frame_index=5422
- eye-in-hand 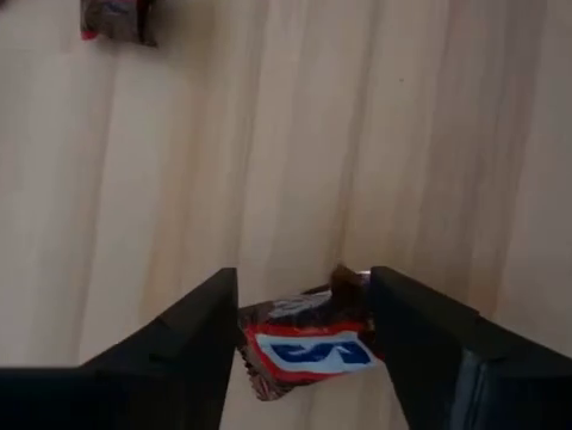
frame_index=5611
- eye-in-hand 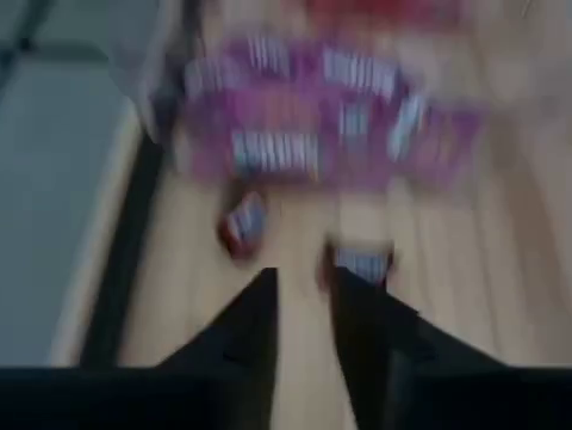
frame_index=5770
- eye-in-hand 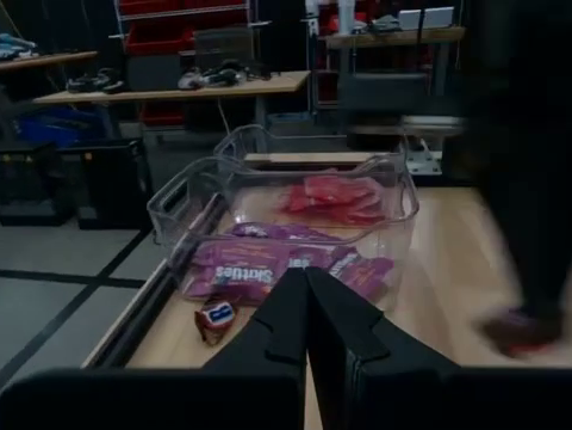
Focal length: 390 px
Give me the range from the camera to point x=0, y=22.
about 396.0 cm

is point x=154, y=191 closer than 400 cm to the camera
yes

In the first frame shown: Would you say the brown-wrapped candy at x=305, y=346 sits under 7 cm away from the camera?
no

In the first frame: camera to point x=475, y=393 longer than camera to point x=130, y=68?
no

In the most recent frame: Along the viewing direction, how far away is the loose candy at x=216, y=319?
about 34.9 cm

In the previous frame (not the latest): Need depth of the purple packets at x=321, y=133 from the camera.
about 25.6 cm

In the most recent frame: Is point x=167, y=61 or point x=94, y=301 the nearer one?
point x=94, y=301

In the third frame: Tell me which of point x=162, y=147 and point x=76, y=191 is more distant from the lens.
point x=162, y=147

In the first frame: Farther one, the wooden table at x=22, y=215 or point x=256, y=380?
the wooden table at x=22, y=215

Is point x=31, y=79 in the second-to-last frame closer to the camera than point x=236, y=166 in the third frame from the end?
no

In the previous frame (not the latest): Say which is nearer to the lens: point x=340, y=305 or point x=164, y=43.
point x=340, y=305

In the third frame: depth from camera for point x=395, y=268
about 42.4 cm

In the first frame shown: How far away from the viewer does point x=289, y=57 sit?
about 13.4 cm

